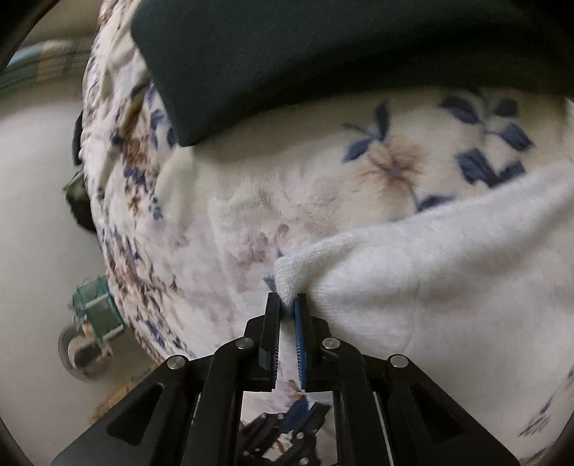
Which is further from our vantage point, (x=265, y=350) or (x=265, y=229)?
(x=265, y=229)

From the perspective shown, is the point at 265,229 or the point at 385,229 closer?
the point at 385,229

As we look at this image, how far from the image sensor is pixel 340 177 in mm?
80

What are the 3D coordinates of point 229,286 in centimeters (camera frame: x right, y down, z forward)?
(-3.7, 2.9, 14.6)

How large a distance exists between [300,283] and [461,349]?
88mm

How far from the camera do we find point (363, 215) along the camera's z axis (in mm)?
81

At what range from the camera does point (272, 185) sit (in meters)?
0.099

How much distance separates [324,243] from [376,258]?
0.88 inches

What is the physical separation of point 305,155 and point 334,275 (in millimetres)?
52

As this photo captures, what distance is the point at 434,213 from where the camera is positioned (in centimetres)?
6.4

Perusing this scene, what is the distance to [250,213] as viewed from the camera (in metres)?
0.111

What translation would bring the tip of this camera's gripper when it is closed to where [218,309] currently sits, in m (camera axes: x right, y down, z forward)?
(-0.053, 0.016, 0.037)

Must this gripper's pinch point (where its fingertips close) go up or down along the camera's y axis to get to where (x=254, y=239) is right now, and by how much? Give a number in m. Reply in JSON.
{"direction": "up", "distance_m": 0.038}

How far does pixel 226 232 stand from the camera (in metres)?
0.127

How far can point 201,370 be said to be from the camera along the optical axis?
67mm

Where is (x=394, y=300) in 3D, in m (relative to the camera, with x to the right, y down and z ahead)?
(0.045, 0.024, 0.082)

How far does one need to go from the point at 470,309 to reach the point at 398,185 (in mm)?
61

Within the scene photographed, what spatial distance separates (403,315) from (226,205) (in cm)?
10.6

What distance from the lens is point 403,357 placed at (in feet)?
0.216

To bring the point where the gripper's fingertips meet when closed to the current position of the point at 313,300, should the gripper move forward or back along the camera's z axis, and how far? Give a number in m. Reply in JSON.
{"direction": "back", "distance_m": 0.026}

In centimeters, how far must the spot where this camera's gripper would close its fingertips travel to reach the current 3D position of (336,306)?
4.0

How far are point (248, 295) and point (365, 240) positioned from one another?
0.274ft

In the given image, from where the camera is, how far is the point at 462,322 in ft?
0.224

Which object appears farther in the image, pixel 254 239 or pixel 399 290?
pixel 254 239

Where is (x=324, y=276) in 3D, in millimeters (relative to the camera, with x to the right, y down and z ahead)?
(17, 15, 96)
